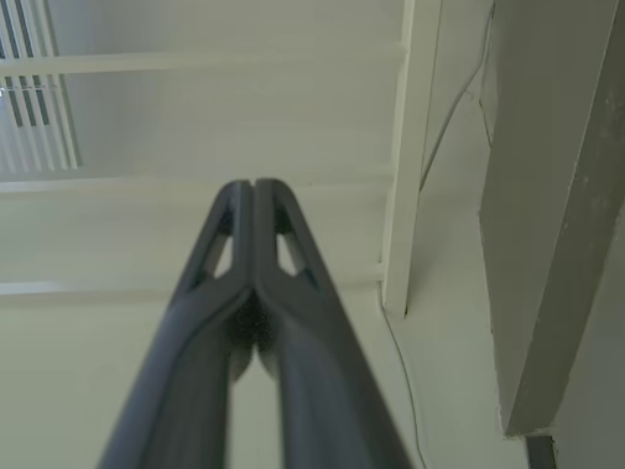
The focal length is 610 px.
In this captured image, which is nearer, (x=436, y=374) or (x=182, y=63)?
(x=182, y=63)

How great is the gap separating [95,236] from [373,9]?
641mm

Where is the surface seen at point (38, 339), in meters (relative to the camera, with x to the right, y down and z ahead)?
(-0.482, 0.188, 1.050)

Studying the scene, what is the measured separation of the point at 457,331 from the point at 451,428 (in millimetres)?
157

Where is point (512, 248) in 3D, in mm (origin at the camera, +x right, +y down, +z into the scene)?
(310, 18, 1000)

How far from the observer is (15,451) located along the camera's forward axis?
1.003 m

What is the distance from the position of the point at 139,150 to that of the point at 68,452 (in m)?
0.526

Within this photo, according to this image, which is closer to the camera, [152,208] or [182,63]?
[182,63]

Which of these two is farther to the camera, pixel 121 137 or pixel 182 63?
pixel 121 137

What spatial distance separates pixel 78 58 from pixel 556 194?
0.668 metres

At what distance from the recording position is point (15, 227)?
1.079 metres

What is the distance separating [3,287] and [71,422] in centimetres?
26.0

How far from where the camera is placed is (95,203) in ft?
3.591

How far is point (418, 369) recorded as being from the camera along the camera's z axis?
3.559 feet

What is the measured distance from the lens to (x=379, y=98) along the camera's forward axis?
42.98 inches

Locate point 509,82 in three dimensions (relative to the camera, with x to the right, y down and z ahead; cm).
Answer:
(30.1, -23.5, 94.7)

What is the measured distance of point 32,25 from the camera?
0.832 metres

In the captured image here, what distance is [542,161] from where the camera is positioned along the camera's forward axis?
0.872 meters

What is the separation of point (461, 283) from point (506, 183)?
0.689 ft

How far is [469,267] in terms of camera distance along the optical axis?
112.1 cm

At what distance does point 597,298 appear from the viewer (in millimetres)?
914
